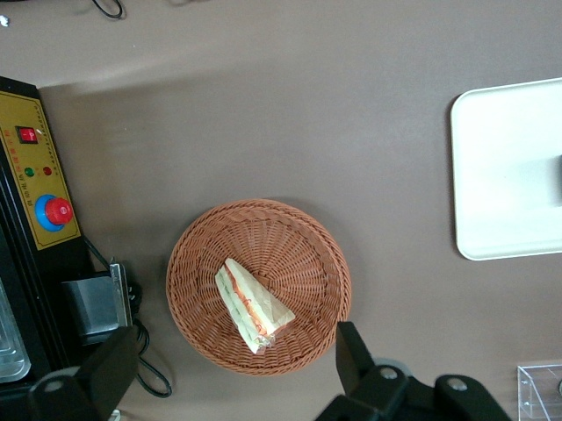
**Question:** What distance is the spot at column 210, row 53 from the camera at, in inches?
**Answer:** 21.0 in.

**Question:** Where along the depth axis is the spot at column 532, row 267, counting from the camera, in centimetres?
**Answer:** 55.1 cm.

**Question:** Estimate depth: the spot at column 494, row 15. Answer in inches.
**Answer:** 19.6 in.

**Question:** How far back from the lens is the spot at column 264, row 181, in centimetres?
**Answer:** 56.0 cm.

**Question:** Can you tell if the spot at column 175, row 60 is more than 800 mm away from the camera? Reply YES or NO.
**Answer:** NO.

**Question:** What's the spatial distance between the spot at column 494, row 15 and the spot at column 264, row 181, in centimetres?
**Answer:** 42.0 cm.

